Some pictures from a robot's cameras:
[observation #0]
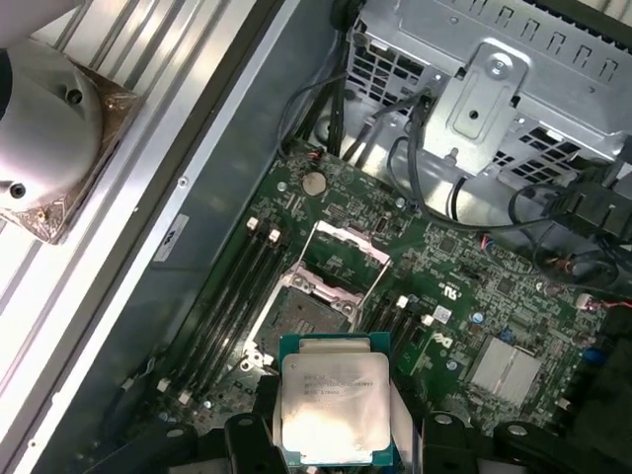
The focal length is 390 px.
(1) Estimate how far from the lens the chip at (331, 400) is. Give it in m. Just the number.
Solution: 0.153
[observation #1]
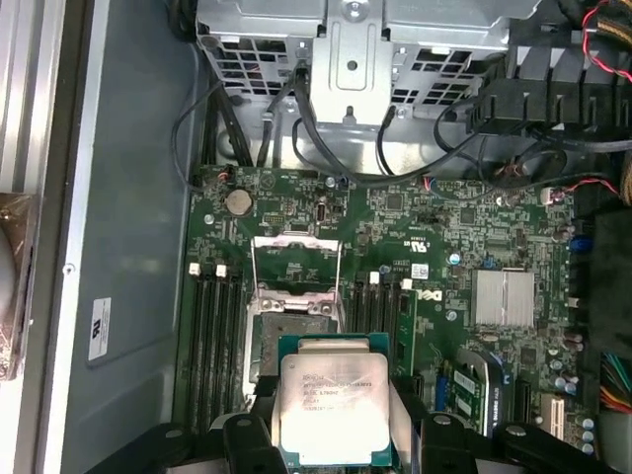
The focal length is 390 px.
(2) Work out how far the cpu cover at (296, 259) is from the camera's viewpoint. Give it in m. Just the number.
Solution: 0.309
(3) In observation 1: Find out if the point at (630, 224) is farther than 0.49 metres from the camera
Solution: no
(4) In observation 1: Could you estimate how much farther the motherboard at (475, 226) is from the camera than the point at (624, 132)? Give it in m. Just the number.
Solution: 0.067
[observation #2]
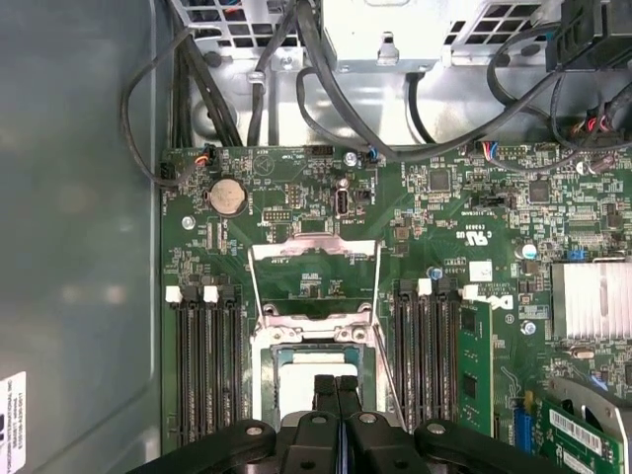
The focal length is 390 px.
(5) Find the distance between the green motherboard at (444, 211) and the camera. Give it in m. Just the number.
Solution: 0.227
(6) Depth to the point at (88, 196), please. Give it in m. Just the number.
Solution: 0.159
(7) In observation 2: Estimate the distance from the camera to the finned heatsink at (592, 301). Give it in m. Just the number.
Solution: 0.214
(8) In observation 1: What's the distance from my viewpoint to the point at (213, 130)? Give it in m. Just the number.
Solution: 0.331
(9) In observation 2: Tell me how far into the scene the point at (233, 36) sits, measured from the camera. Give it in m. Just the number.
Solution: 0.225
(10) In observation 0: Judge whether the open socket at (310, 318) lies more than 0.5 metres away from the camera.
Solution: no
